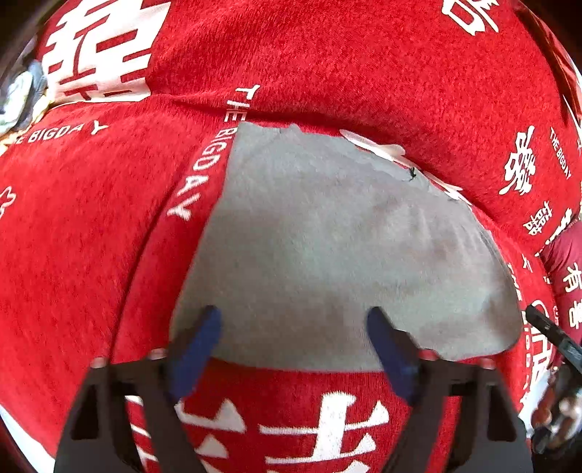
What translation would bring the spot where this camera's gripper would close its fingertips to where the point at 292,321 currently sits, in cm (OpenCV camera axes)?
(0.0, 1.3, 1.0)

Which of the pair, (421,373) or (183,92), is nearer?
(421,373)

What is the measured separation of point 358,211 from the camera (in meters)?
0.20

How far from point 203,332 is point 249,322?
0.05 m

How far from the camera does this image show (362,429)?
0.395 feet

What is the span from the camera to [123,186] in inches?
7.14

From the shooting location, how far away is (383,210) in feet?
0.71

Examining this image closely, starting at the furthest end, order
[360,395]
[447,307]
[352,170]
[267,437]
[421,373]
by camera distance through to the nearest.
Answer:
1. [352,170]
2. [447,307]
3. [360,395]
4. [267,437]
5. [421,373]

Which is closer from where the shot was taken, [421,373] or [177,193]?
[421,373]

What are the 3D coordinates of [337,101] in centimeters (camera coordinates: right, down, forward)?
(6.0, -19.9, 25.5)

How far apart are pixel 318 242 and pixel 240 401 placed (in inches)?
5.14

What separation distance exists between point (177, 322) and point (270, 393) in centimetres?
7.6

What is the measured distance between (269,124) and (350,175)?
0.17 meters

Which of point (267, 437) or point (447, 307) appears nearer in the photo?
point (267, 437)

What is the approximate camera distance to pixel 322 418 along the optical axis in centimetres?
12.1

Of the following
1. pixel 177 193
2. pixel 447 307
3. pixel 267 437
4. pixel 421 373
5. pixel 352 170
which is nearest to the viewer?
pixel 421 373

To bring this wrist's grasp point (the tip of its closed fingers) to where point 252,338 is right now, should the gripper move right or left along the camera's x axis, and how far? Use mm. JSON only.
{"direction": "left", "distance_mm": 25}

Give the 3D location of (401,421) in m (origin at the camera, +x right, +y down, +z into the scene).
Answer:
(0.089, 0.144, 0.127)

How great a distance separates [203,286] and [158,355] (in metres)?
0.08

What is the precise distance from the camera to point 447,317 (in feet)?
0.50

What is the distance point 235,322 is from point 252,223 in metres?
0.08

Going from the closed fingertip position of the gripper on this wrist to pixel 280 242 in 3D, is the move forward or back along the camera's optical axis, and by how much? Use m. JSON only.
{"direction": "forward", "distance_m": 0.038}

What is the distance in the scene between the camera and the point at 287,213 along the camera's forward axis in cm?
18.4

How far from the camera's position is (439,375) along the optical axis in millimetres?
55

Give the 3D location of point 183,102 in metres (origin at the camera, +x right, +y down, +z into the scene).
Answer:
(-0.169, -0.224, 0.262)

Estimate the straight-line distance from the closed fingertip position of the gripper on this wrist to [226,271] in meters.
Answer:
0.05

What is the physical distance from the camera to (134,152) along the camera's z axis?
0.20 m
